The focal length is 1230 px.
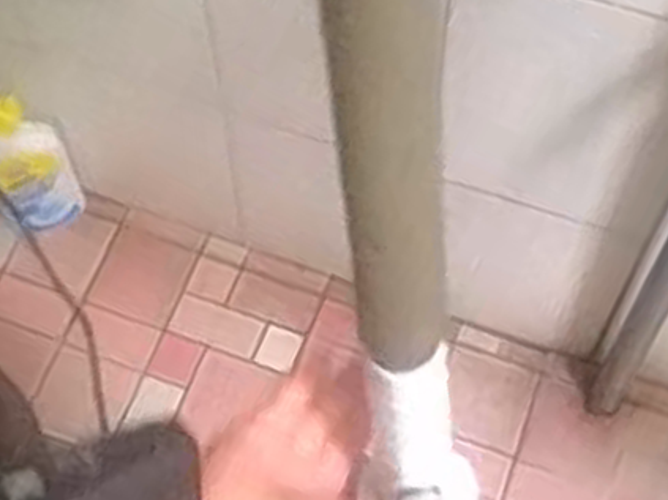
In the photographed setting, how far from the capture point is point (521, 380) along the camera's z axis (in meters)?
1.418

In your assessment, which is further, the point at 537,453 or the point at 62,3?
the point at 537,453

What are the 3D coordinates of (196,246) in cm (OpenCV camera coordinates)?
(-16.7, -0.4, 149.6)

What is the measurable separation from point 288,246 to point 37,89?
0.339 m

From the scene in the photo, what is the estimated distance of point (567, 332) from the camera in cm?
139.8

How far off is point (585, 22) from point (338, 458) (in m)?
0.491

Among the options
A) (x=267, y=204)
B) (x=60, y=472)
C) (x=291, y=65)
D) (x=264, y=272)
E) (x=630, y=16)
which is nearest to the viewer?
(x=60, y=472)

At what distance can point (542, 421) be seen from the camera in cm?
140.6

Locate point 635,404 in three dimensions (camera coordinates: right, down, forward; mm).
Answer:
(342, 175, 1405)

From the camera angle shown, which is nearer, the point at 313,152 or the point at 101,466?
the point at 101,466

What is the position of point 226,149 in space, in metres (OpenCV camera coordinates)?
(-0.111, -0.104, 1.263)

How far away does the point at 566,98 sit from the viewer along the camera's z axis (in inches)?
38.79

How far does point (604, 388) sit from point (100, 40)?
67.7 cm

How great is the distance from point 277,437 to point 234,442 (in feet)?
0.093

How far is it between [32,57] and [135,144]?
0.152 m

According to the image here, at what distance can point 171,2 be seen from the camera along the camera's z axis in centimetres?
106.6

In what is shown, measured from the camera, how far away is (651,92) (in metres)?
0.936

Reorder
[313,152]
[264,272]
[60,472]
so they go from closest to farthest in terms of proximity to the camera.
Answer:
[60,472]
[313,152]
[264,272]

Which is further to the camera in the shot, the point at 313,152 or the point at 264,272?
the point at 264,272

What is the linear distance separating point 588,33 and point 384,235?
58.8cm

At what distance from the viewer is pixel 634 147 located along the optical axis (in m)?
0.994

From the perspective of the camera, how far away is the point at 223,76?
1134 mm

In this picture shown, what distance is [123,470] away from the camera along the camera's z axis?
15.01 inches
